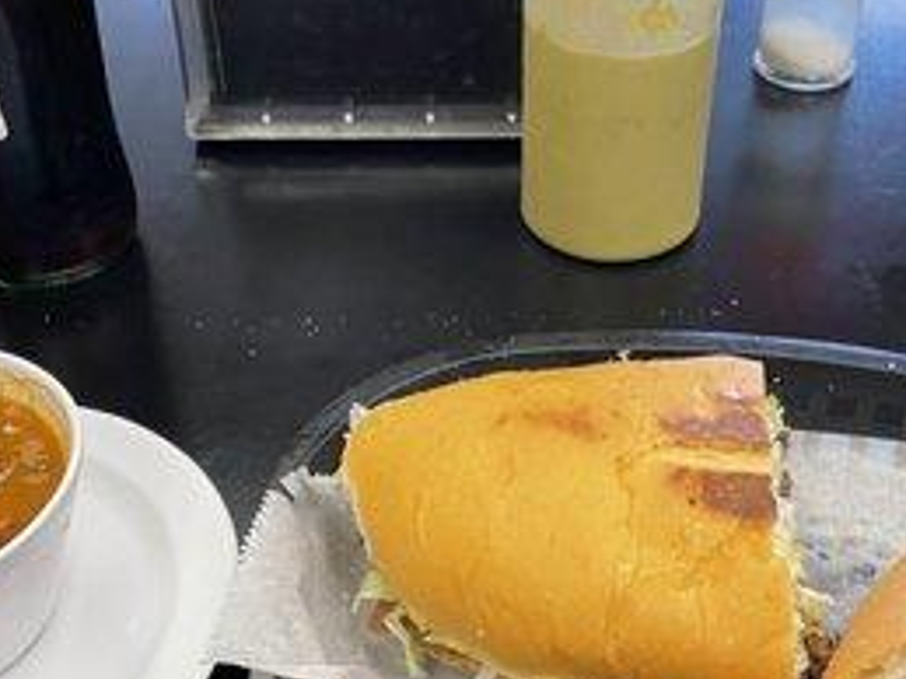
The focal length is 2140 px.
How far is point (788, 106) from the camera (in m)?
0.685
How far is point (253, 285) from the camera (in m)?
0.613
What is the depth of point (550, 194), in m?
0.610
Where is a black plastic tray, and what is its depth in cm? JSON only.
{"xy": [813, 407], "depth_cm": 54.7}
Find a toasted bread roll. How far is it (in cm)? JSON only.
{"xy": [599, 544], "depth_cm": 47.4}
